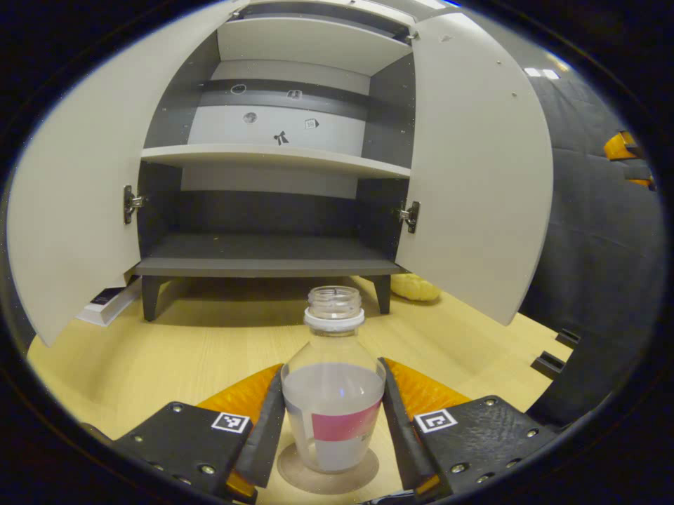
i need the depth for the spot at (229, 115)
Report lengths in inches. Looks like 17.9 inches.
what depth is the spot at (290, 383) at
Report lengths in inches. Looks like 3.8 inches.
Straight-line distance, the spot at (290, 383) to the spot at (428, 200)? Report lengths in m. Somewhere around 0.346 metres.
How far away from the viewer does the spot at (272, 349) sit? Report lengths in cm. Roughly 30.8 centimetres from the viewpoint.
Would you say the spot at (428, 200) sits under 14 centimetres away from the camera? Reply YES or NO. NO.
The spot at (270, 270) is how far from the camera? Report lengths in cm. Depth: 33.2 centimetres.
